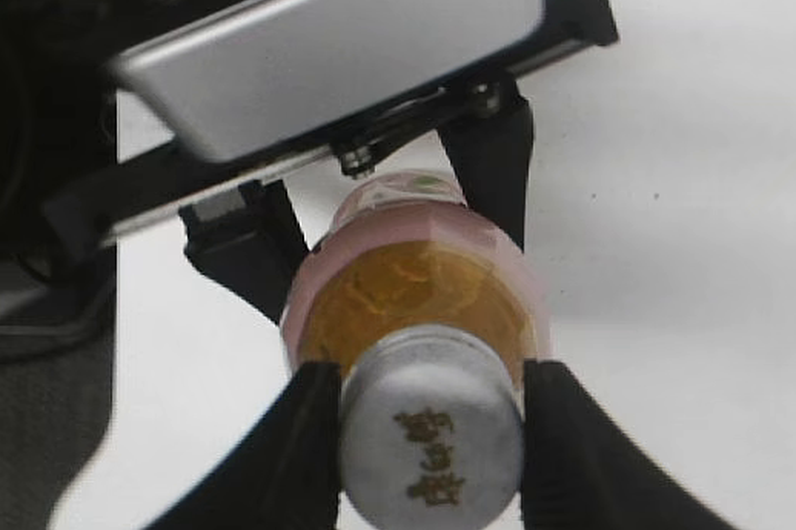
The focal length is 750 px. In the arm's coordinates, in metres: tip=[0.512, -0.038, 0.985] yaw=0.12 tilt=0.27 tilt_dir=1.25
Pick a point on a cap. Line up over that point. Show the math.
Cap: at (432, 427)
Where the gripper would land: (434, 420)
Error right in the picture ≈ -0.002 m
Error up in the picture ≈ 0.005 m
Picture right, in the arm's axes = (cos(yaw), sin(yaw)) = (cos(0.12), sin(0.12)) = (0.993, 0.120)
Picture up, in the arm's axes = (-sin(yaw), cos(yaw)) = (-0.120, 0.993)
Move = error right × picture right + error up × picture up = -0.002 × (0.993, 0.120) + 0.005 × (-0.120, 0.993) = (-0.003, 0.005) m
New position = tip + move = (0.512, -0.038) + (-0.003, 0.005) = (0.509, -0.033) m
Length of the move = √((-0.003)² + 0.005²) = 0.006 m
Lined up already (within 0.02 m)? 0.006 < 0.02, so yes
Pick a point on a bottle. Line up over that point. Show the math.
Bottle: at (415, 297)
Where the gripper would land: (434, 420)
Error right in the picture ≈ 0.000 m
Error up in the picture ≈ 0.016 m
Picture right, in the arm's axes = (cos(yaw), sin(yaw)) = (cos(0.12), sin(0.12)) = (0.993, 0.120)
Picture up, in the arm's axes = (-sin(yaw), cos(yaw)) = (-0.120, 0.993)
Move = error right × picture right + error up × picture up = 0.000 × (0.993, 0.120) + 0.016 × (-0.120, 0.993) = (-0.002, 0.016) m
New position = tip + move = (0.512, -0.038) + (-0.002, 0.016) = (0.510, -0.022) m
Length of the move = √((-0.002)² + 0.016²) = 0.016 m
Lined up already (within 0.02 m)? 0.016 < 0.02, so yes
